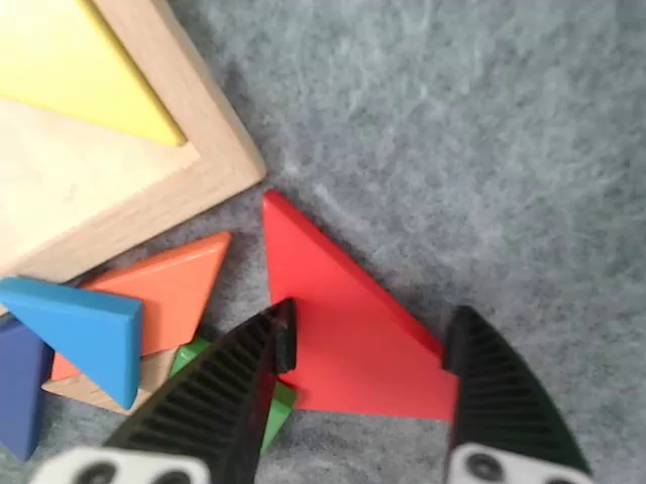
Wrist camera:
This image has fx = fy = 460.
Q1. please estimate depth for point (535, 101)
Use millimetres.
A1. 104 mm

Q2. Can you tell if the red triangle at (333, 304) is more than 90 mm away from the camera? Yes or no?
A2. Yes

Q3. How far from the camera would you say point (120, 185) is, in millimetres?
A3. 115 mm

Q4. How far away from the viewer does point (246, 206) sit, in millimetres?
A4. 120 mm

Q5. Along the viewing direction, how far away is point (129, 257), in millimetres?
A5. 128 mm

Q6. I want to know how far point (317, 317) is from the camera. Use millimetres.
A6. 129 mm

